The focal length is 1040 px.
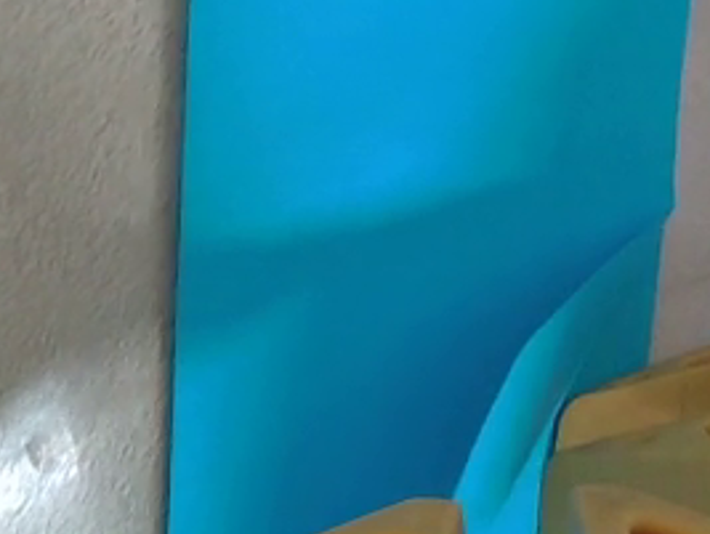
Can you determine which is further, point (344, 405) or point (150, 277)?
point (344, 405)

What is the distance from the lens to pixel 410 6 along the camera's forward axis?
127 mm

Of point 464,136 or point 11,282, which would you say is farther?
point 464,136

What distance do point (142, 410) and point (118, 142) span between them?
0.03 meters

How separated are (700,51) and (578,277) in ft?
0.15

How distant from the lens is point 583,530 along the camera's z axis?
8.3 cm

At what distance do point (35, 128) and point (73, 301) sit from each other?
18 mm

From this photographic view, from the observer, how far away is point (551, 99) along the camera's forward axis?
5.87 inches

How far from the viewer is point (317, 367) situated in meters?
0.13

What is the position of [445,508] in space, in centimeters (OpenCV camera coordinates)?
(0.8, 2.0, 8.9)

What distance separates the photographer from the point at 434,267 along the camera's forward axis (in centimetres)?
14.2

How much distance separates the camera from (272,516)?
13.3 cm

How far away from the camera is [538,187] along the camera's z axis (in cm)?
15.2

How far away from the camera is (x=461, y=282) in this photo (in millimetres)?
146

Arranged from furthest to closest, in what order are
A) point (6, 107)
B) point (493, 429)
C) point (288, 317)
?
point (493, 429), point (288, 317), point (6, 107)

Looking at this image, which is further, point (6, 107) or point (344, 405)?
point (344, 405)

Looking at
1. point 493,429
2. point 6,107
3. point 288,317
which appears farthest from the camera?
point 493,429

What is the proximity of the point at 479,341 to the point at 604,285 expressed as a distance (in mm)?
30

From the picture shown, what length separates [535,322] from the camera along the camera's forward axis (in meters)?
0.16

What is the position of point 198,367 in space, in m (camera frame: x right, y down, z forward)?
(-0.017, 0.011, 0.120)

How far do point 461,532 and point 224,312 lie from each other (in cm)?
4.2

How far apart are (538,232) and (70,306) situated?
2.87 inches

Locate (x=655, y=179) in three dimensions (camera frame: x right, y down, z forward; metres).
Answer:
(0.051, -0.015, 0.172)
